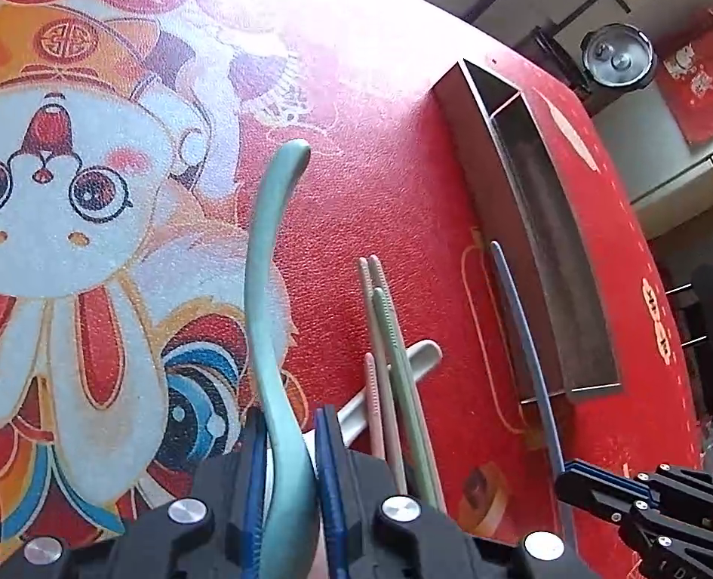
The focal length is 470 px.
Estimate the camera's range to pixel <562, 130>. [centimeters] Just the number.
55.4
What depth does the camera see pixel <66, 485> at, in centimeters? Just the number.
13.0
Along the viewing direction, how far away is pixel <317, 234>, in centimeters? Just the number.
24.0
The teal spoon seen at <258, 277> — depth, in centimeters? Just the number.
14.7
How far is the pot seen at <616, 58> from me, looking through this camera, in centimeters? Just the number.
128.3
